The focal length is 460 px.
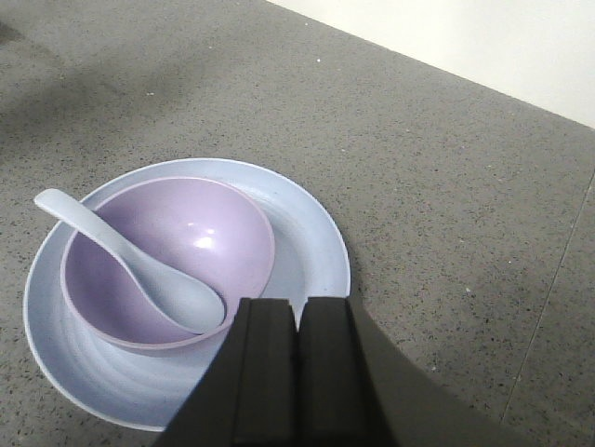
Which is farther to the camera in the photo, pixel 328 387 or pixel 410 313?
pixel 410 313

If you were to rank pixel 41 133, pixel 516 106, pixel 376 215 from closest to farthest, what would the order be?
pixel 376 215, pixel 41 133, pixel 516 106

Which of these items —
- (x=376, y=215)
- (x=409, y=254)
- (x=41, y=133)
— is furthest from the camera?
(x=41, y=133)

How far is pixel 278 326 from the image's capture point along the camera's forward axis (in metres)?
0.105

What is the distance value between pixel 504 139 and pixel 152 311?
406 mm

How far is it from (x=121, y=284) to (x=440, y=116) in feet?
1.265

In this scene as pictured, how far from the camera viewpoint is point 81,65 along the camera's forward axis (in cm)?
54.5

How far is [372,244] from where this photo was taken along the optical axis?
0.397 m

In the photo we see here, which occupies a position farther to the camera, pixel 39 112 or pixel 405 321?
pixel 39 112

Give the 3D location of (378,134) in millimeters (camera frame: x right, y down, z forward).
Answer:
(88, -80, 501)

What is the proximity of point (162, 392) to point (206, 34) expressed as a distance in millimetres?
474

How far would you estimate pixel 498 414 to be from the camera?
311mm

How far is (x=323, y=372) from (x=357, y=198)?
0.348 meters

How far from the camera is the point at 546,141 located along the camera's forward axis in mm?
515

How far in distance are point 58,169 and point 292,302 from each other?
257 mm

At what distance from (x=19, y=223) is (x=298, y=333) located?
14.36 inches

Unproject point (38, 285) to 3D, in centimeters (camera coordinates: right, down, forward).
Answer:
(-17.9, 5.4, 32.2)

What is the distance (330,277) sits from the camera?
349mm

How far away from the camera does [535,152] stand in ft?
1.643

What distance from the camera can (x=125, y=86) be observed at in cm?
52.5

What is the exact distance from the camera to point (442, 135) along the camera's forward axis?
0.508 m

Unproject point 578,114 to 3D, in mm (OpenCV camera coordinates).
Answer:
(323, -108, 536)

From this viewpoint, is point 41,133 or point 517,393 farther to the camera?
point 41,133
